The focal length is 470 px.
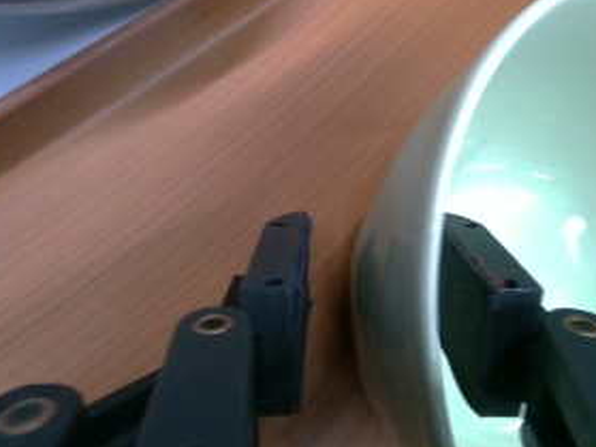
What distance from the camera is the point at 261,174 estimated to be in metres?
0.147

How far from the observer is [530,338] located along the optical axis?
7.3cm

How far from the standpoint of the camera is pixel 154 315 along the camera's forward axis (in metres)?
0.123

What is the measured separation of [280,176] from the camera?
0.490ft

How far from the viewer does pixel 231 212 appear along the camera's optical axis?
0.139m

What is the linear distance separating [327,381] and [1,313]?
8.9 cm

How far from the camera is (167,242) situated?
0.425 ft

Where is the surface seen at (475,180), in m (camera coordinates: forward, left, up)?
(0.164, -0.064, 0.015)

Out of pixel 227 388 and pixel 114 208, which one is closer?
pixel 227 388

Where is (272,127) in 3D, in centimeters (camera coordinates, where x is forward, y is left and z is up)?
(15.2, 0.8, 3.1)

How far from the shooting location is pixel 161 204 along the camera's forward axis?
13.1 centimetres

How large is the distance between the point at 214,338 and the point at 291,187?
89 millimetres

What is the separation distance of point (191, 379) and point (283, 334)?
0.062ft

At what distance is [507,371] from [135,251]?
9.4cm

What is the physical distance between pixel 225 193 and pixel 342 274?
4.6cm

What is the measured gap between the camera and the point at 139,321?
0.121 metres

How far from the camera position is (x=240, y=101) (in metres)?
0.148

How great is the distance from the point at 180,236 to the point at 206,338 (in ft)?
0.224

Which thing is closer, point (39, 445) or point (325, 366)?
point (39, 445)

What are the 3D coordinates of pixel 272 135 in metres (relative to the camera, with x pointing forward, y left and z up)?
(0.151, 0.008, 0.028)

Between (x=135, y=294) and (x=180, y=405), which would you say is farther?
(x=135, y=294)
